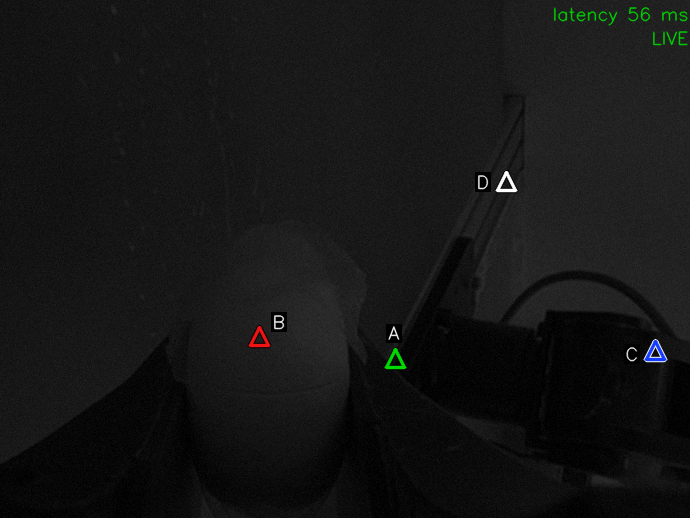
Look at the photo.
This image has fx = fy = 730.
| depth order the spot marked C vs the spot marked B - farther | the spot marked C |
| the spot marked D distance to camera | 67.5 cm |
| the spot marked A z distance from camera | 44.0 cm |
